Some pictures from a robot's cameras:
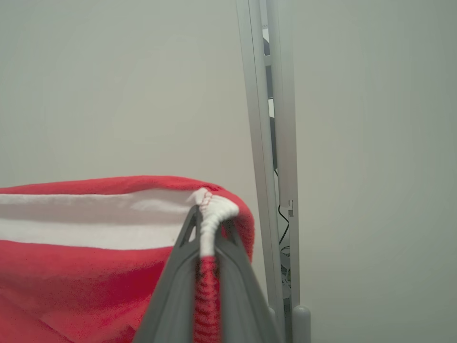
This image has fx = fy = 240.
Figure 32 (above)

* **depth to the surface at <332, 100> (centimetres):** 40.4
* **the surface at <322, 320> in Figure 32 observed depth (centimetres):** 49.7
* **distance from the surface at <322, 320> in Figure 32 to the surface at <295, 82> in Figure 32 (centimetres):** 48.3
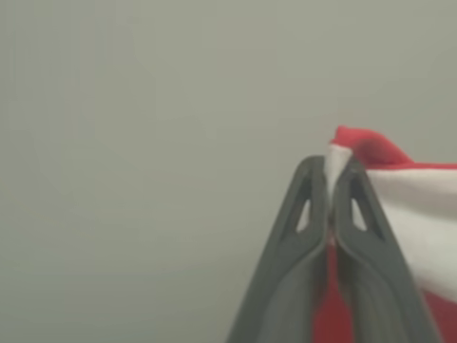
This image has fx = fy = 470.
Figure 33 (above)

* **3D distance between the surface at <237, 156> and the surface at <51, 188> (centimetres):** 15.6
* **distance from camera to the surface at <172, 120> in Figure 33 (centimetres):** 42.2
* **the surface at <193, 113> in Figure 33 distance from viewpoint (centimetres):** 42.3
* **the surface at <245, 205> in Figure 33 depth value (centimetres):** 46.6
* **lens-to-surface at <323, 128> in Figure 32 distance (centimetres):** 40.9
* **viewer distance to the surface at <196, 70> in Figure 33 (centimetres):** 40.8
